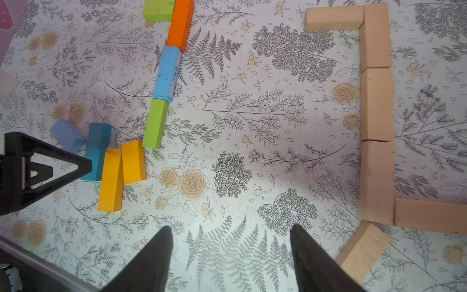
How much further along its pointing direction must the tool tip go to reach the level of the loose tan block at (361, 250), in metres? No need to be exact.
~0.06 m

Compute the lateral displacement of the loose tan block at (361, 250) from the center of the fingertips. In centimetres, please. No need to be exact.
right 15 cm

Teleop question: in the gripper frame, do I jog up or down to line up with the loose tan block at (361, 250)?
down

